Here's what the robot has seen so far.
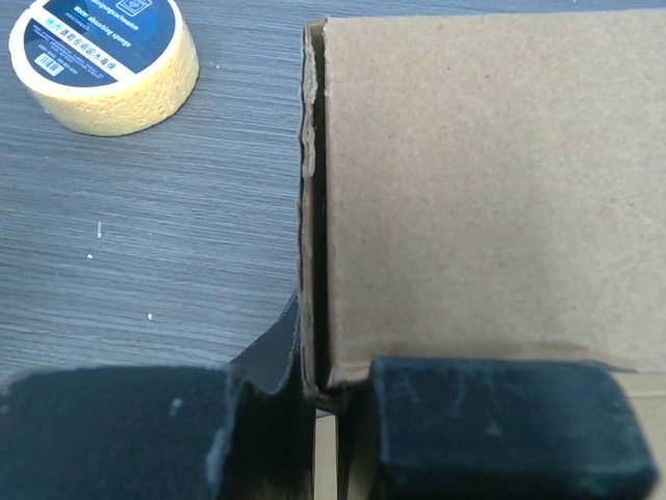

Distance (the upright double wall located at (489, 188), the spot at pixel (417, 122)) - 1.4 cm.
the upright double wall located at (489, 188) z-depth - 5.7 cm.
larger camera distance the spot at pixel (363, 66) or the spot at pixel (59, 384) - The spot at pixel (363, 66).
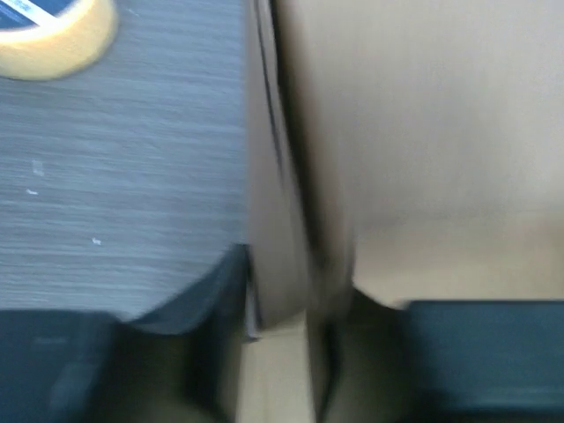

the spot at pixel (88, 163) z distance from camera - 23.4 cm.
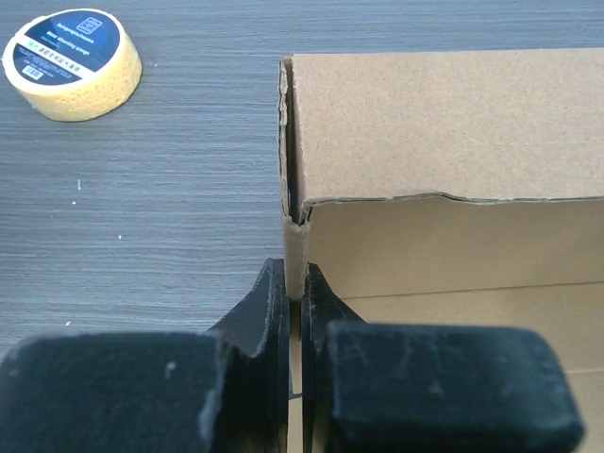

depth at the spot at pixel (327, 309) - 9.7 cm.
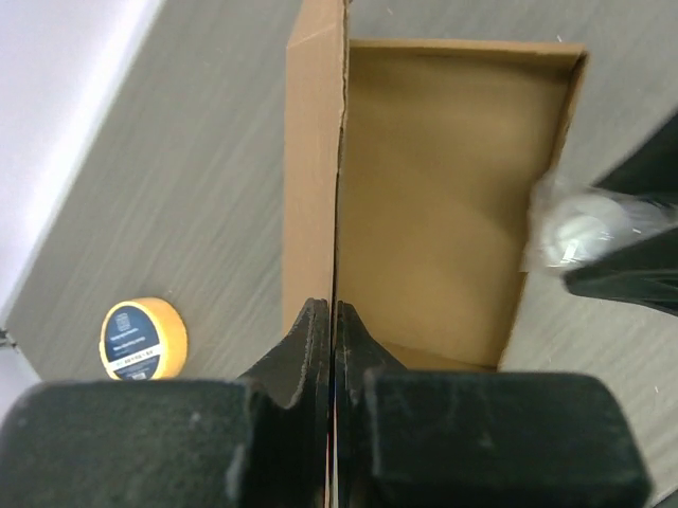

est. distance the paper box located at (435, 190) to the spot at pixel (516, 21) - 16.0 cm.
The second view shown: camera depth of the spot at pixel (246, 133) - 25.2 cm.
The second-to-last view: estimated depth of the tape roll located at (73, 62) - 31.7 cm.
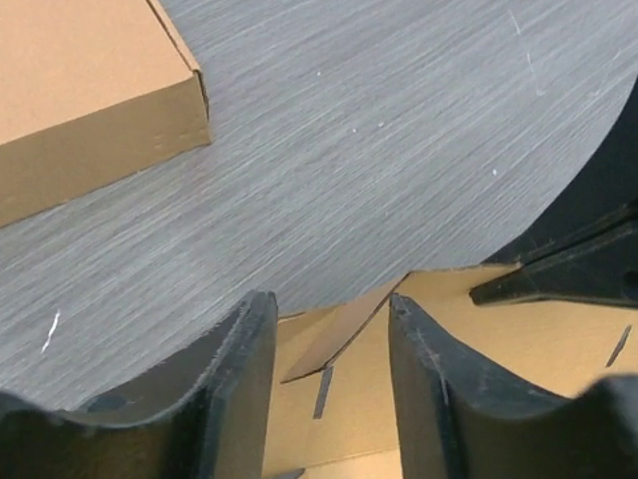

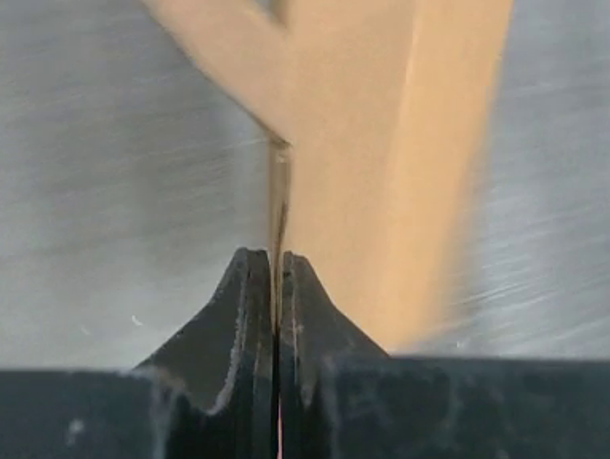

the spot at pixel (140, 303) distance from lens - 43.1 cm.
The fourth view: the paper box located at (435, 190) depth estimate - 34.1 cm.
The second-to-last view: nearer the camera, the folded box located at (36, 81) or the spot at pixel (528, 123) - The folded box located at (36, 81).
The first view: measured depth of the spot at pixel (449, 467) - 2.9 cm.
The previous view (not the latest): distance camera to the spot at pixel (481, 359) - 9.4 cm.
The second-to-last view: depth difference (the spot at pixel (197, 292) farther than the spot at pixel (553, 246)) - 16.6 cm.
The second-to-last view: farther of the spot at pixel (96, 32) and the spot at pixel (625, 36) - The spot at pixel (625, 36).
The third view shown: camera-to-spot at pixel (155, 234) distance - 29.3 cm.
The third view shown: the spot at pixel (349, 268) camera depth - 21.4 cm.
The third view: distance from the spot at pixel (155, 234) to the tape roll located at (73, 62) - 17.1 cm.
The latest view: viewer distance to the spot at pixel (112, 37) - 41.2 cm.
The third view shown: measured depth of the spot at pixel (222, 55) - 37.0 cm.
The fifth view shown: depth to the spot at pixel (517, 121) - 40.2 cm.
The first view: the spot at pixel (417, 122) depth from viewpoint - 6.0 cm.
